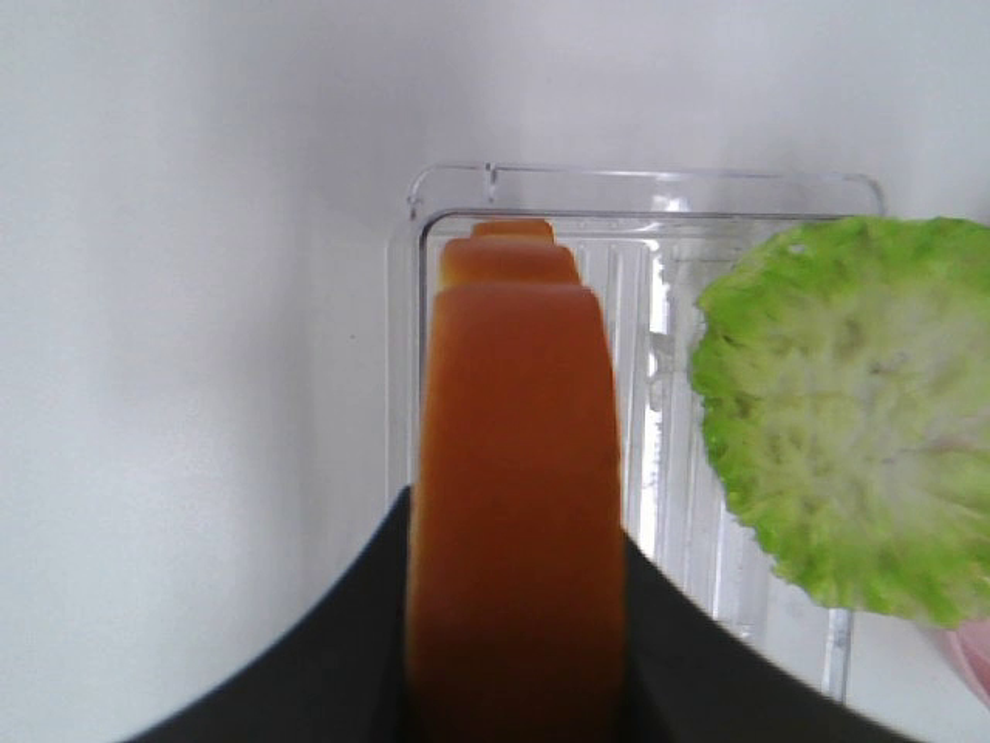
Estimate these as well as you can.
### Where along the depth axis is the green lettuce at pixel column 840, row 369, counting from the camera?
8.7 inches, roughly.

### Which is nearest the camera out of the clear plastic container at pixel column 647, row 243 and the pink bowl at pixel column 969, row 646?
The clear plastic container is the nearer one.

